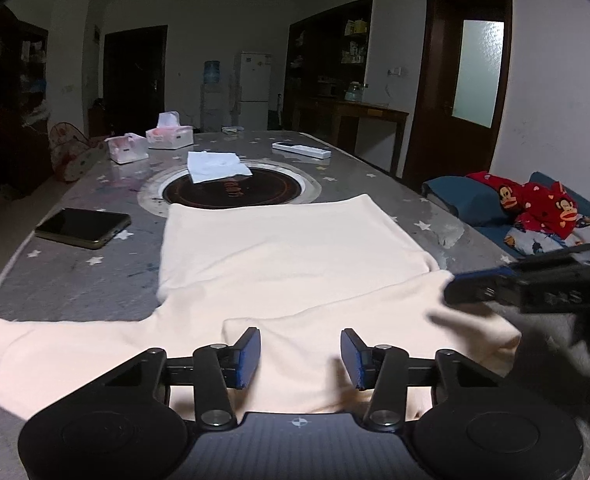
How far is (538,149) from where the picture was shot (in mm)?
1253

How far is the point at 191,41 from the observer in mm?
3570

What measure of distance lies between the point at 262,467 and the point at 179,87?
4.94 meters

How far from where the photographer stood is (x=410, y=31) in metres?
1.96

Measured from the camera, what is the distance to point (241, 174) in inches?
21.00

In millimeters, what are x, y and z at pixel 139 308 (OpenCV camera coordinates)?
(-128, 53, 208)

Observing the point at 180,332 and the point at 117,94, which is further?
the point at 117,94

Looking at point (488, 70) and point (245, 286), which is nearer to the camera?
point (245, 286)

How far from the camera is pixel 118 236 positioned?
0.31 metres

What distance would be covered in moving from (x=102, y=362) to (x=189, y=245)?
0.15m

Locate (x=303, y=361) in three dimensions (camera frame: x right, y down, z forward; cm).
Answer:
(0.5, 7.4, 16.7)

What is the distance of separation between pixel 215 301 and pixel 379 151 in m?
2.84

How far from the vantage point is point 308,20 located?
11.418 feet

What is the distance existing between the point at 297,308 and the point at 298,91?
4.61m

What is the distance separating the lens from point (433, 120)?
2178mm

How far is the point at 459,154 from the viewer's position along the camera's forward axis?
81.03 inches

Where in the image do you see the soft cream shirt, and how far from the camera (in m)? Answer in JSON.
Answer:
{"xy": [283, 258], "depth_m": 0.277}
